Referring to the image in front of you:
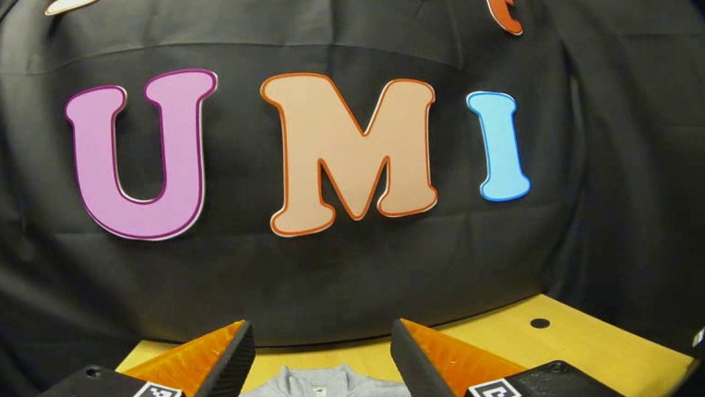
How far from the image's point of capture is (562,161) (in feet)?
2.538

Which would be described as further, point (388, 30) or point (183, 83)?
point (388, 30)

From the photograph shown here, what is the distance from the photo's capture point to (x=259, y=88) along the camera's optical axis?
0.481 m

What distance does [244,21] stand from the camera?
456 millimetres

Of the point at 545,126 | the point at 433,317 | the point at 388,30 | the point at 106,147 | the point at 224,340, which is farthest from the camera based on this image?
the point at 545,126

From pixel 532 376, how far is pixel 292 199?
493mm

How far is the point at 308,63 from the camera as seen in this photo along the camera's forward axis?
1.673 ft

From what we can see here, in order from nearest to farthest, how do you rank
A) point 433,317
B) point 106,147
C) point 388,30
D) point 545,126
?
point 106,147 < point 388,30 < point 433,317 < point 545,126

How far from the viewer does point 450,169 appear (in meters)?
0.664

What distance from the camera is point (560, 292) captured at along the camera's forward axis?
83.0cm

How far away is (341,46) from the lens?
0.532 m

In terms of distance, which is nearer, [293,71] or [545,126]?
[293,71]

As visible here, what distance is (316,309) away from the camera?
1.920 ft

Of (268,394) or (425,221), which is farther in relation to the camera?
(425,221)

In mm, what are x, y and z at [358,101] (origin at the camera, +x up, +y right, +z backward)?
(218, 15, -556)

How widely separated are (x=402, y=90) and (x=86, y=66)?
67.4cm

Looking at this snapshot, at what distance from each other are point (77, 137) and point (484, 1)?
1.172 meters

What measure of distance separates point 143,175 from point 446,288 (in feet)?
2.323

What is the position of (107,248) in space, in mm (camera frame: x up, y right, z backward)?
(-113, -461, -411)

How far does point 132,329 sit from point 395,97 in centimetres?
83.6

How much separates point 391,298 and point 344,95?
502 mm

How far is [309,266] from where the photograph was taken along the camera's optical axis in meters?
0.565

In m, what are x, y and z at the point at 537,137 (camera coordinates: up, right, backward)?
(0.205, 0.569, -0.755)
